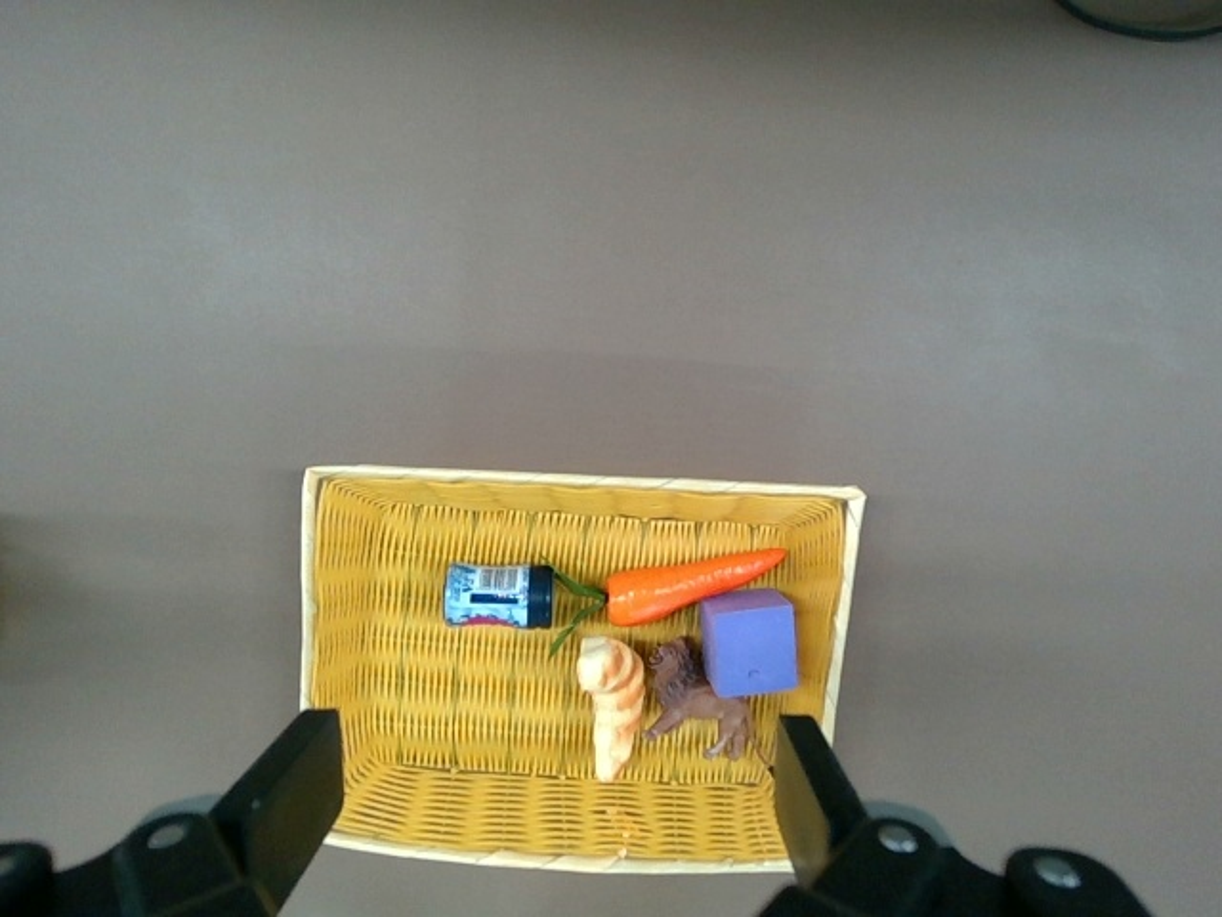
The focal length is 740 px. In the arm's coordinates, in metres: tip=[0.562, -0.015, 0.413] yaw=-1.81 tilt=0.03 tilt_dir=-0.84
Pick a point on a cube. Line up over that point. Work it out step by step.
Cube: at (747, 642)
Spot straight below the gripper: (585, 499)
Error right in the image: about 0.114 m
Error up in the image: about -0.102 m
Image right, in the arm's axes = (cos(yaw), sin(yaw)) = (cos(-1.81), sin(-1.81)) = (-0.237, -0.972)
Image up, in the arm's axes = (-sin(yaw), cos(yaw)) = (0.972, -0.237)
Move = error right * image right + error up * image up = 0.114 * (-0.237, -0.972) + (-0.102) * (0.972, -0.237) = (-0.126, -0.087) m
Target = tip + move = (0.562, -0.015) + (-0.126, -0.087) = (0.436, -0.102) m
Length of the move = sqrt((-0.126)^2 + (-0.087)^2) = 0.153 m
Already lined up (within 0.02 m)? 0.153 >= 0.02, so no
